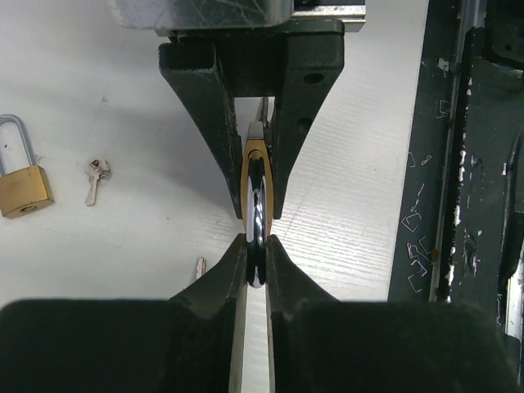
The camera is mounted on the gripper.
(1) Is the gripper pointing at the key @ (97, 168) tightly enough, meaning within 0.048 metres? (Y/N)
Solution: N
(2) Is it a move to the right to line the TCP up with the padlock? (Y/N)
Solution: N
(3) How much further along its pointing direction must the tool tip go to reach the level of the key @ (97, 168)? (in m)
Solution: Around 0.076 metres
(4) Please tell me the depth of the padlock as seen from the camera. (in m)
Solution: Around 0.205 metres
